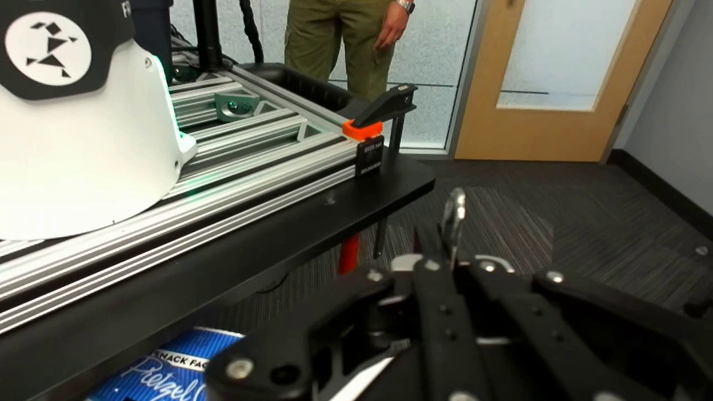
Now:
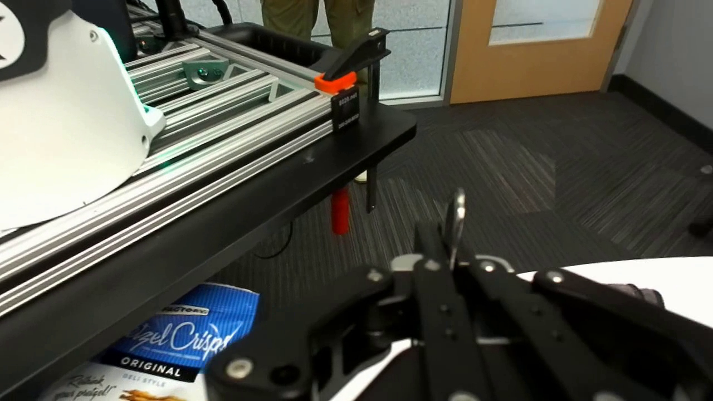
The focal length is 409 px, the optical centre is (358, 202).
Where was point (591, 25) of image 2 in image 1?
[595, 100]
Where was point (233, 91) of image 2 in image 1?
[263, 127]
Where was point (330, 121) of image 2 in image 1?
[353, 166]
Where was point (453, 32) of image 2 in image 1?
[463, 92]
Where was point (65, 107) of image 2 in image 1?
[113, 127]
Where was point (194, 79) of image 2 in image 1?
[223, 110]
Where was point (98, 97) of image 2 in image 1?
[144, 121]
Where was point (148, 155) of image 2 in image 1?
[178, 180]
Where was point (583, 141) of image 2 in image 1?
[581, 209]
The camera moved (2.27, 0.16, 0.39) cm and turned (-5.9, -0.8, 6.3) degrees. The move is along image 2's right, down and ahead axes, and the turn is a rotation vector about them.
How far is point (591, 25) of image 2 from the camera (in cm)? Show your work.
Same point in image 1: (595, 100)
Lens distortion: small
Without the rotation = (595, 100) rotated by (5.9, 0.8, -6.3) degrees = (596, 26)
Parallax in x = 596 - 591 = 5 px, too small to triangulate
Depth ≈ 216.0 cm
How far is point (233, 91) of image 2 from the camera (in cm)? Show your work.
Same point in image 1: (263, 127)
Lens distortion: small
Without the rotation = (263, 127) rotated by (5.9, 0.8, -6.3) degrees = (257, 94)
Parallax in x = 257 - 233 = 24 px
Pixels from centre = 257 - 358 = -101 px
Depth = (focal length · move right - pixels from centre · move ahead) / parallax = (409 · 2.27 - (-101) · 0.39) / 24 = (928.43 - (-39.39)) / 24 = 967.82 / 24 = 40.3 cm
